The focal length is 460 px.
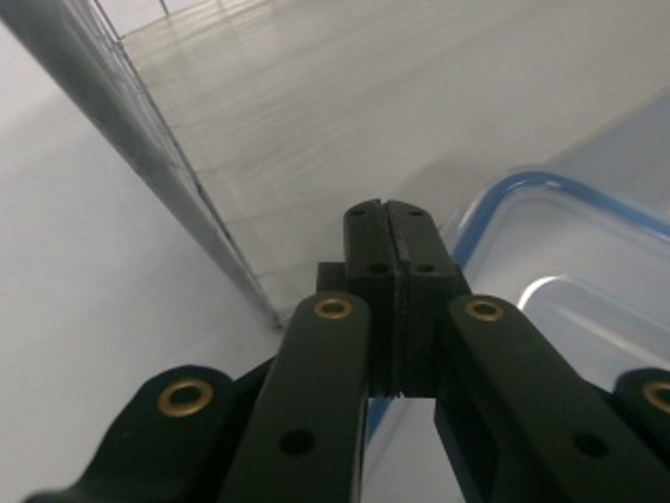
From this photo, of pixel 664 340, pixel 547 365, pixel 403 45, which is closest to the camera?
pixel 547 365

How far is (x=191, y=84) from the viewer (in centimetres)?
19.8

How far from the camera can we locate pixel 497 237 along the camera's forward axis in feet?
0.591

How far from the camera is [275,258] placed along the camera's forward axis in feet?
0.553

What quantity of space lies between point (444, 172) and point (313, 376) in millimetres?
132

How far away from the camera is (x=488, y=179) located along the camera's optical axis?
0.578 ft

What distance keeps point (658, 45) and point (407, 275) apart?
0.195 m

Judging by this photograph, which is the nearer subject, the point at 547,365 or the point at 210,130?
the point at 547,365

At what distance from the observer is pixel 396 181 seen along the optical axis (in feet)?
0.581

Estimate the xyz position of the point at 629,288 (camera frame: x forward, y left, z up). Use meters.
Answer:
(0.171, -0.114, -0.014)

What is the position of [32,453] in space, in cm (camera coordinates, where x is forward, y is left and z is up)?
(15.9, 10.4, -7.0)

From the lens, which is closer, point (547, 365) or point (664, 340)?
point (547, 365)

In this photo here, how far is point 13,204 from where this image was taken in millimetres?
195

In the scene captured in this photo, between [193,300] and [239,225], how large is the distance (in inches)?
1.35

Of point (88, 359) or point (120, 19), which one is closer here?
point (88, 359)

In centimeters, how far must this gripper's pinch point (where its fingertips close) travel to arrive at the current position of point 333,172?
7.7

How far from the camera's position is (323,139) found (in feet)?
0.607

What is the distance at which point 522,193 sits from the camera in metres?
0.186

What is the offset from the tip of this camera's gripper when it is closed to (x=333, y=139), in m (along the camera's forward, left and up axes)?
(0.077, 0.009, 0.041)

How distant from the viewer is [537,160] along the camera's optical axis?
17.9cm

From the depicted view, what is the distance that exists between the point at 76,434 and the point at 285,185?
0.380ft

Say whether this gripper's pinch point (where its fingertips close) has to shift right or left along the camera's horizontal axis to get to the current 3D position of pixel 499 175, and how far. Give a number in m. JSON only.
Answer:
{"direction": "right", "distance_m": 0.056}

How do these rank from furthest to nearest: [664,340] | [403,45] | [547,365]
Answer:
1. [403,45]
2. [664,340]
3. [547,365]

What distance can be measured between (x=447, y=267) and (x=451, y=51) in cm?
14.5

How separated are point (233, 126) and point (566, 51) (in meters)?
0.149

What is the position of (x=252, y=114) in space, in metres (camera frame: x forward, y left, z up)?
(0.191, 0.034, 0.057)

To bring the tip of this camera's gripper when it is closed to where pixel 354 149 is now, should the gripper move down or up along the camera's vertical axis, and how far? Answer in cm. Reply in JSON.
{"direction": "up", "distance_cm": 3.6}
